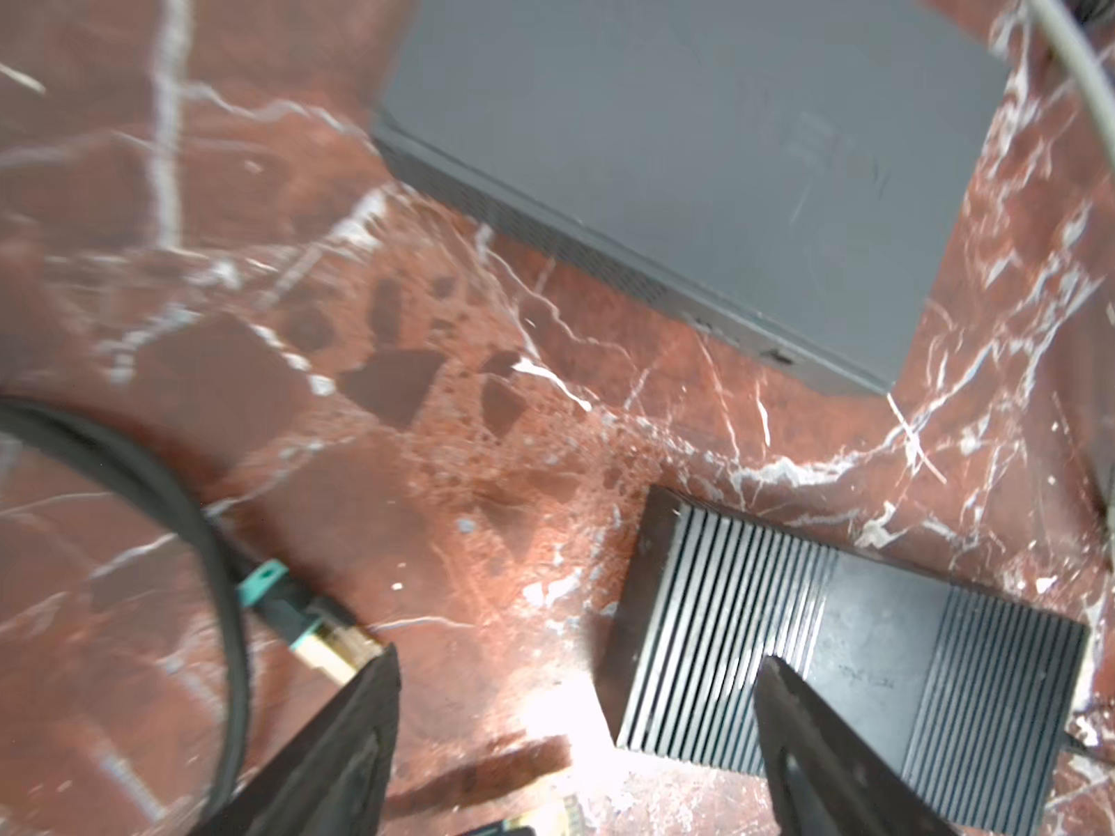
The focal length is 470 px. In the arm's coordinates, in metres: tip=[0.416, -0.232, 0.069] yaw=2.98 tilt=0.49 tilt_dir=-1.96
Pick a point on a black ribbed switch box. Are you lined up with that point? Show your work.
Black ribbed switch box: pixel (939, 666)
Going straight down, the gripper lands at: (549, 587)
Gap right in the picture ≈ 0.116 m
Gap up in the picture ≈ -0.019 m
Picture right, in the arm's axes = (cos(yaw), sin(yaw)) = (cos(2.98), sin(2.98)) = (-0.987, 0.161)
Picture up, in the arm's axes = (-sin(yaw), cos(yaw)) = (-0.161, -0.987)
Move = gap right * picture right + gap up * picture up = 0.116 * (-0.987, 0.161) + (-0.019) * (-0.161, -0.987) = (-0.111, 0.037) m
Target = tip + move = (0.416, -0.232) + (-0.111, 0.037) = (0.305, -0.195) m
Distance to move = sqrt((-0.111)^2 + 0.037^2) = 0.117 m
Lined up (within 0.02 m)? 0.117 >= 0.02, so no
